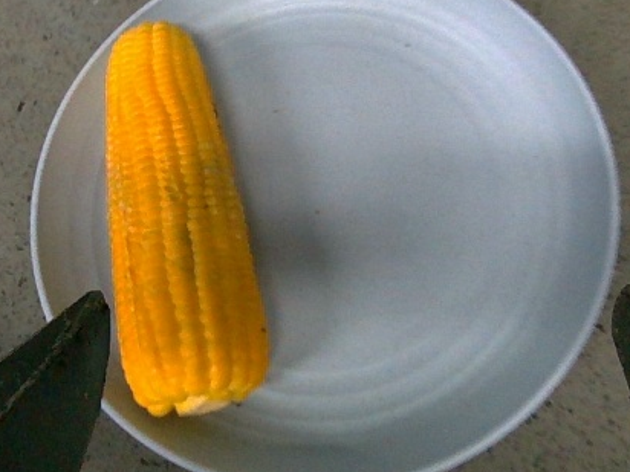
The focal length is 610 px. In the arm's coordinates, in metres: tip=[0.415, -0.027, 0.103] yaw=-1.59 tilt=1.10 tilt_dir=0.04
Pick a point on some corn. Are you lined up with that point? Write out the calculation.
Corn: pixel (191, 329)
Where the gripper would land, going straight down: (367, 436)
Offset right in the picture: about -0.055 m
Offset up in the picture: about 0.026 m
Picture right, in the arm's axes = (cos(yaw), sin(yaw)) = (cos(-1.59), sin(-1.59)) = (-0.019, -1.000)
Picture up, in the arm's axes = (-sin(yaw), cos(yaw)) = (1.000, -0.019)
Move = offset right * picture right + offset up * picture up = -0.055 * (-0.019, -1.000) + 0.026 * (1.000, -0.019) = (0.027, 0.055) m
New position = tip + move = (0.415, -0.027) + (0.027, 0.055) = (0.442, 0.028) m
Distance to move = sqrt(0.027^2 + 0.055^2) = 0.061 m
Lined up (within 0.02 m)? 0.061 >= 0.02, so no
